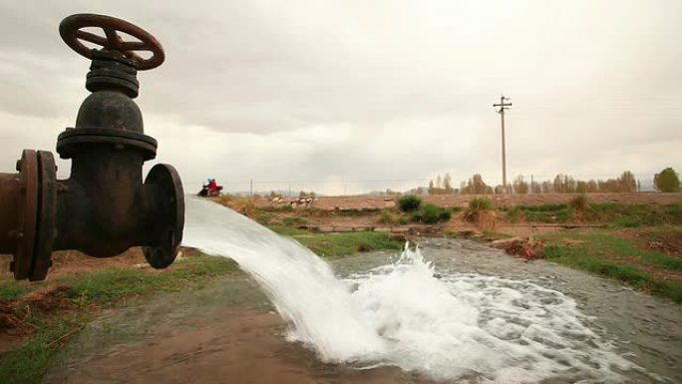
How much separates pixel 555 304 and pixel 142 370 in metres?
5.48

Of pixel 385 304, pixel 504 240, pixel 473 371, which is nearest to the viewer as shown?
pixel 473 371

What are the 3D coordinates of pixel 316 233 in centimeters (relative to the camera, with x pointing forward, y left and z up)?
(1527, 97, -166)

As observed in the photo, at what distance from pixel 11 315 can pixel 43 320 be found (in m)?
0.30

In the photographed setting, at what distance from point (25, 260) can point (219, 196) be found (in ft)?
55.5

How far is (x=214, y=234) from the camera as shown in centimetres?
367

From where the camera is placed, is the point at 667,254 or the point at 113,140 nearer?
the point at 113,140

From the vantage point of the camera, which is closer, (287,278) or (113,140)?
(113,140)

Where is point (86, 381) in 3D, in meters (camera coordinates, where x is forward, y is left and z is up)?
(3.10, 2.04, -1.52)

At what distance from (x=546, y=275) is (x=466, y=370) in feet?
17.8

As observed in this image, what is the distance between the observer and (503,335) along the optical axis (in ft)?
14.9

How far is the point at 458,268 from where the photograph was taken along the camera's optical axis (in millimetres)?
8734

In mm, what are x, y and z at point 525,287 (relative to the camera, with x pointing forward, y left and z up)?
(6875, -3292, -1704)

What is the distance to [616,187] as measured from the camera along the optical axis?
28672mm

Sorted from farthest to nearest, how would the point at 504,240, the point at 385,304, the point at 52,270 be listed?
the point at 504,240 > the point at 52,270 > the point at 385,304

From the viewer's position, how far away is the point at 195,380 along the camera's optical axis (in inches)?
122

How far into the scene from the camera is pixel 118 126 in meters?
2.13

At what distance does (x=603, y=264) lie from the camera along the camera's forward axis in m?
8.30

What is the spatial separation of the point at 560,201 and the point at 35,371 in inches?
943

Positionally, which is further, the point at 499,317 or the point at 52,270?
the point at 52,270

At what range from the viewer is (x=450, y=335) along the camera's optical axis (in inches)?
176

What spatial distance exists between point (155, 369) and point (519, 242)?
10.6 metres

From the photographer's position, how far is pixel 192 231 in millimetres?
3383
